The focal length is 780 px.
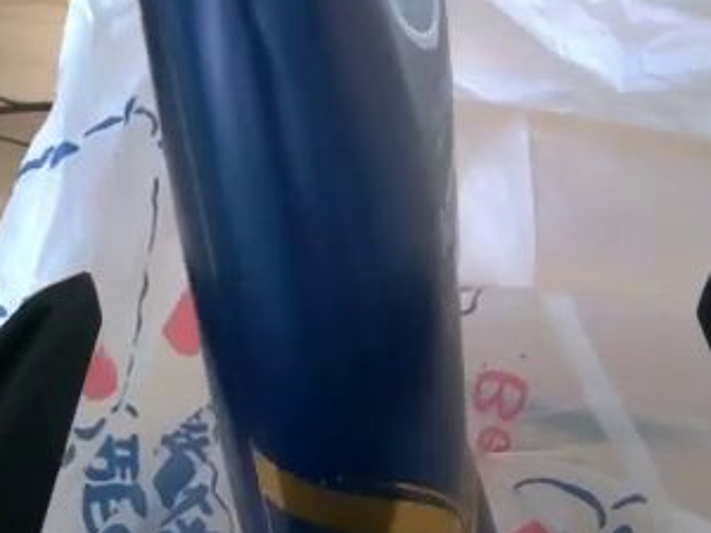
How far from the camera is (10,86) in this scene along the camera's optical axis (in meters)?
0.639

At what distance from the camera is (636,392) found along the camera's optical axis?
24.4cm

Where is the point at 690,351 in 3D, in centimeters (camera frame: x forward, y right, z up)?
(25.1, 10.9, -2.8)

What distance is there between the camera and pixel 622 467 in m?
0.222

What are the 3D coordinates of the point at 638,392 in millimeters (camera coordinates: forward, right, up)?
(244, 90, -40)

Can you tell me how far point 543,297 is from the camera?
28.4 cm

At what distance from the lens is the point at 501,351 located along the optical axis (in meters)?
0.268

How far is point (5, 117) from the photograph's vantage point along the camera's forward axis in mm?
631

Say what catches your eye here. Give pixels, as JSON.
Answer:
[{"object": "blue pack", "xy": [302, 377]}, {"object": "bag", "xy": [707, 164]}]

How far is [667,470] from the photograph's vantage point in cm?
22.0

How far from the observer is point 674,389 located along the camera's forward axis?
0.243 m
